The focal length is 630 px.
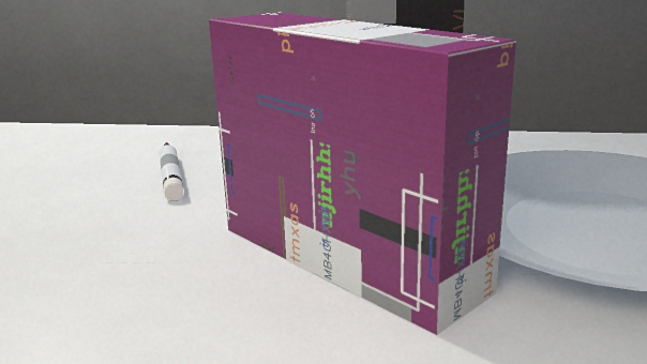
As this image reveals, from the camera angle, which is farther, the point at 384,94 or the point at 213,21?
the point at 213,21

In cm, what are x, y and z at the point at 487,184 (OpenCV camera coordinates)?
(9.2, 0.2, 34.4)

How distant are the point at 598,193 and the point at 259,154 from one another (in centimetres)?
29.5

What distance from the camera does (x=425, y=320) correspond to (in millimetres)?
349

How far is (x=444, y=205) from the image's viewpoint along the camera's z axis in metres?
0.32

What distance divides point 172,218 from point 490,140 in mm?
278

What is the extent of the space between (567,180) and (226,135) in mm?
299

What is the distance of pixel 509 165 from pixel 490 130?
0.23 m

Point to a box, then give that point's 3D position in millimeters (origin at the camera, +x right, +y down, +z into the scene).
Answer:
(369, 154), at (25, -15, 347)

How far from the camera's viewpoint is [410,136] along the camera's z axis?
0.32 metres

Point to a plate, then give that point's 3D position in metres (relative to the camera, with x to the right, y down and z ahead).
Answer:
(644,224), at (0.245, 0.033, 0.460)

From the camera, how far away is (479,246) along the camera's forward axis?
13.94 inches

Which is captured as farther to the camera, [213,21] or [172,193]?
[172,193]

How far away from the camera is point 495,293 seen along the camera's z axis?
0.38 meters

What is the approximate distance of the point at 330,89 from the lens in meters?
0.36

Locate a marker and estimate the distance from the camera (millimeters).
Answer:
(170, 173), 558 millimeters

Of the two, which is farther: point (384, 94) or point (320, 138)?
point (320, 138)

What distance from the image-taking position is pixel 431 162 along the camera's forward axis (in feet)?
1.03

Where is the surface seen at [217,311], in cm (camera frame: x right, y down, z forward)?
(-6.3, 7.7, 38.0)

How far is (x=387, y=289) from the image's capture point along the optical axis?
1.201 feet
